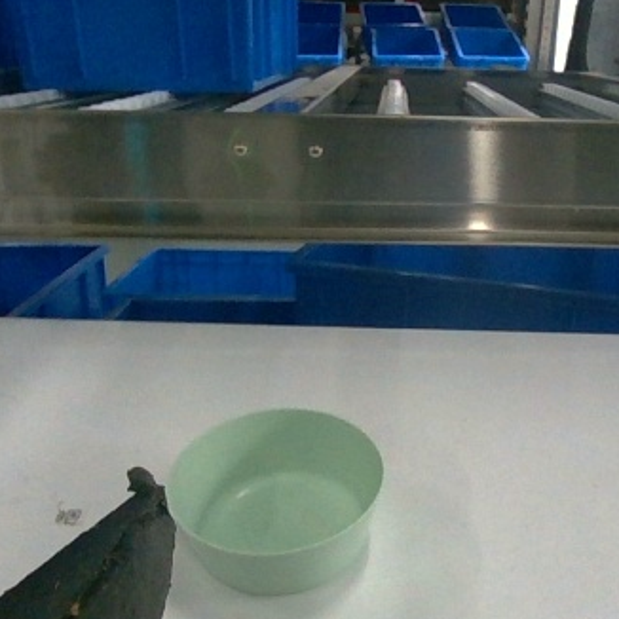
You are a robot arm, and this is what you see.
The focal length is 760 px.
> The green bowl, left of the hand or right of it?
Left.
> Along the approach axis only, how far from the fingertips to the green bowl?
27.8 cm.
